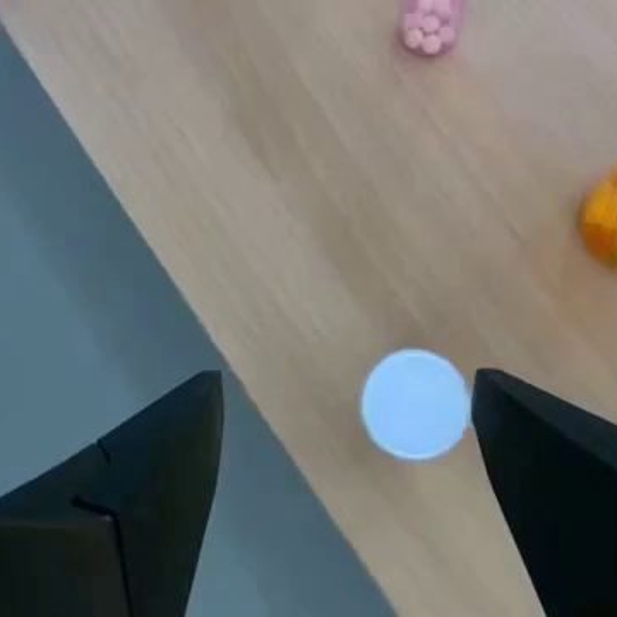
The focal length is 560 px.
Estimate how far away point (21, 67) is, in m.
0.28
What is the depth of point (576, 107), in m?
0.20
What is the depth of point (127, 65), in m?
0.23
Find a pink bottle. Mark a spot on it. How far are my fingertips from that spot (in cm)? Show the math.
Where the fingertips would meet: at (362, 402), depth ≈ 10.9 cm
Pink bottle: at (427, 26), depth ≈ 20.6 cm
Ahead = object depth − fingertip depth = 20.6 − 10.9 = 9.7 cm
Right of the fingertips ≈ 3.4 cm
Down from the fingertips ≈ -12.4 cm
Total distance = √(ahead² + right² + down²) = √(9.7² + 3.4² + (-12.4)²) = 16.1 cm
